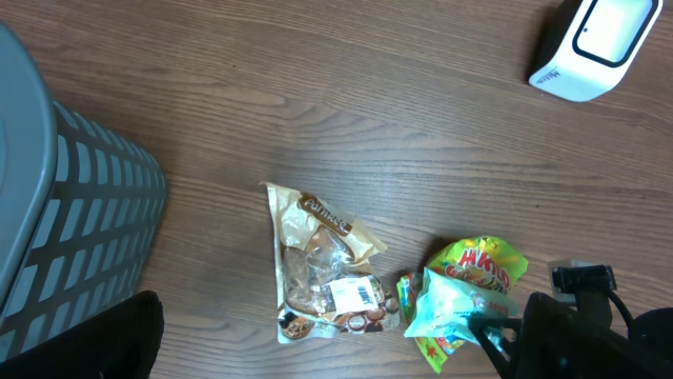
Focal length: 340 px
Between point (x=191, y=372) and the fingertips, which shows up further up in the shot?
The fingertips
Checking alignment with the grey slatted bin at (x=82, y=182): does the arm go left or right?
Left
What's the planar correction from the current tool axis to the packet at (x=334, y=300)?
Left: 0.4 cm / down: 21.3 cm
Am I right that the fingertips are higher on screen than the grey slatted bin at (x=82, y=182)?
No
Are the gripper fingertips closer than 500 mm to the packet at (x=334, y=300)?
Yes
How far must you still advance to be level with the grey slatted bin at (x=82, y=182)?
11.9 cm
